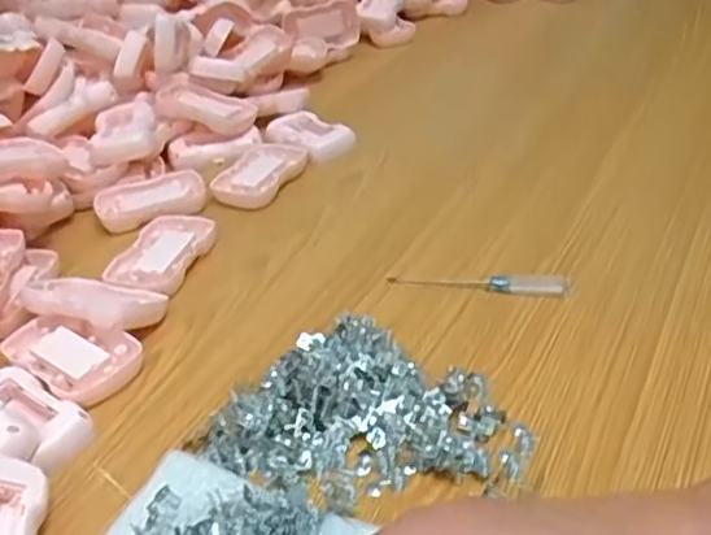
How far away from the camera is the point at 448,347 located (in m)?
0.467

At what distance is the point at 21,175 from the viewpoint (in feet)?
1.926

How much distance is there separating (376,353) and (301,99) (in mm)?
393

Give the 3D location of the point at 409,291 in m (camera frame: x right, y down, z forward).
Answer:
(0.037, 0.016, 0.512)

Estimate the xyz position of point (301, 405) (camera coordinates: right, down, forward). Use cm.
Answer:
(-2.9, 7.5, 41.1)

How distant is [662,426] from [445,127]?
889 millimetres

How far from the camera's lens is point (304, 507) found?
35.2 cm

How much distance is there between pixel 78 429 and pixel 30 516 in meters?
0.068

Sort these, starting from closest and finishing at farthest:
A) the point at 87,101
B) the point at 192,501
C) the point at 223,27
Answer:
1. the point at 192,501
2. the point at 87,101
3. the point at 223,27

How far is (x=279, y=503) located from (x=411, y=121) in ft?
3.071

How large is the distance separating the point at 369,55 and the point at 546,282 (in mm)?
506

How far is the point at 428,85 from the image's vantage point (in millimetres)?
1154

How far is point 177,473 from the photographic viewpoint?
38.3 centimetres

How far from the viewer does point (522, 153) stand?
136.3 centimetres

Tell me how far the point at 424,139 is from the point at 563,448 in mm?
904

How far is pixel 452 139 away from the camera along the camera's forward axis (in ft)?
4.147

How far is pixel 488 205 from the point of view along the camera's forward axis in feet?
4.676

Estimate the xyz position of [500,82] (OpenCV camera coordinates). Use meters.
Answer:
(0.228, -0.292, 1.190)

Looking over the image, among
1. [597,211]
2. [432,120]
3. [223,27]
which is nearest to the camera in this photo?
[223,27]

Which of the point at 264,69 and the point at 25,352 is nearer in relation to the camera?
the point at 25,352

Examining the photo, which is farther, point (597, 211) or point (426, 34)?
point (597, 211)

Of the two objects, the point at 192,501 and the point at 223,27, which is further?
the point at 223,27

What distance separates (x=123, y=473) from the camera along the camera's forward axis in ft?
1.312
